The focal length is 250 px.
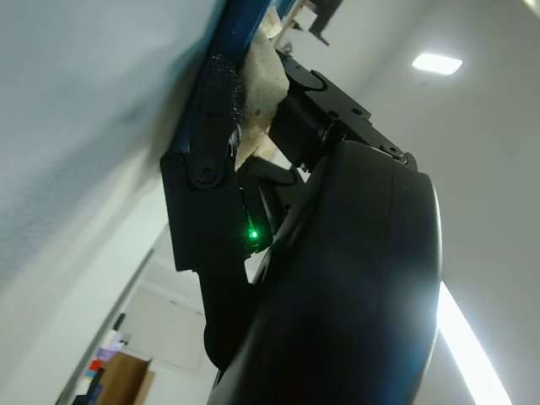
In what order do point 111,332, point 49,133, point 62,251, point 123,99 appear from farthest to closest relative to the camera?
point 111,332
point 62,251
point 123,99
point 49,133

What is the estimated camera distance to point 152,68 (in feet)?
0.25

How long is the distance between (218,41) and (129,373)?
3409 millimetres

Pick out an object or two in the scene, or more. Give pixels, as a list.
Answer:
- bread (261, 71)

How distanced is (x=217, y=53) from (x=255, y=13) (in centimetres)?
2.1

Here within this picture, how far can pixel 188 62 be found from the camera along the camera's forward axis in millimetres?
98

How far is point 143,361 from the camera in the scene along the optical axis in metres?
2.72

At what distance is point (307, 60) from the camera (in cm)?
372.0

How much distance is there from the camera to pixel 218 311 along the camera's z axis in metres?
0.07

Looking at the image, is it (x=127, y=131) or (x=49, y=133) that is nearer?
(x=49, y=133)

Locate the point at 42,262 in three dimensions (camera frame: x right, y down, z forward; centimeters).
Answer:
(-7.3, 2.1, 8.3)

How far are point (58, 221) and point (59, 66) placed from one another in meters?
0.05

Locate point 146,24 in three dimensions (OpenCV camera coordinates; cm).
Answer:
(-2.7, -4.1, 6.0)

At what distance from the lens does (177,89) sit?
106 millimetres

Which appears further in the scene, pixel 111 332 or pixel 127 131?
pixel 111 332

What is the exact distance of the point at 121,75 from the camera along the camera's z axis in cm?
6.3

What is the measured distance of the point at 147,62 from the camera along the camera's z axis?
2.77 inches

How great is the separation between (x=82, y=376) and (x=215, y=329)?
1342 mm
